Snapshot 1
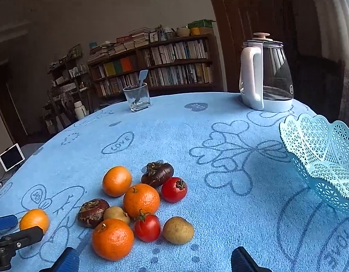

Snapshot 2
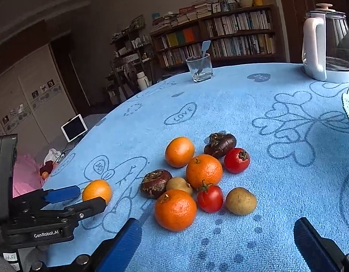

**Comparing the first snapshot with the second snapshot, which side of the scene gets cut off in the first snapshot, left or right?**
left

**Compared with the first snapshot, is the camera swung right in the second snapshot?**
no

